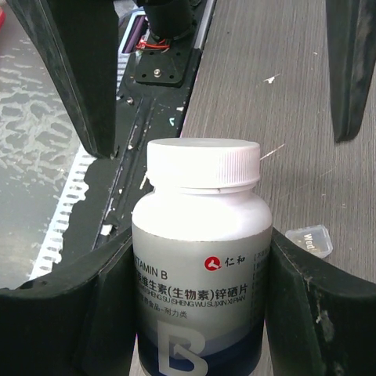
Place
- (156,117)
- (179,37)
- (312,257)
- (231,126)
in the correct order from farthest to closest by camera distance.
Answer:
(179,37), (156,117), (231,126), (312,257)

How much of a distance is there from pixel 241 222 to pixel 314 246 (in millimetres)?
215

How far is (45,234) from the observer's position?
37.0 cm

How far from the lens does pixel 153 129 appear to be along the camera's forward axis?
397mm

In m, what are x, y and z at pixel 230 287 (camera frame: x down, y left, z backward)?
(0.031, -0.013, -0.094)

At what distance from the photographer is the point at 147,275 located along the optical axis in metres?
0.100

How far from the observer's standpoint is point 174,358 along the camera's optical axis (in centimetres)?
10.0

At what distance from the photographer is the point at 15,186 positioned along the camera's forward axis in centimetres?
40.6

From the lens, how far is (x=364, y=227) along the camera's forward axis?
296mm

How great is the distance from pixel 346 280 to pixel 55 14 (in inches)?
4.57

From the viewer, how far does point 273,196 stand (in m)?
0.329

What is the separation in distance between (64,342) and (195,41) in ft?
1.467

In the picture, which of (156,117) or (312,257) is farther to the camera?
(156,117)

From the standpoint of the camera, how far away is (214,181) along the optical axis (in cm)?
9.1

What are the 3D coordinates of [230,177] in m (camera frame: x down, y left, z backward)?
(-0.003, -0.013, -0.092)

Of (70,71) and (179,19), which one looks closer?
(70,71)

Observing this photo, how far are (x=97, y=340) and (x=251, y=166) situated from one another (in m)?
0.067
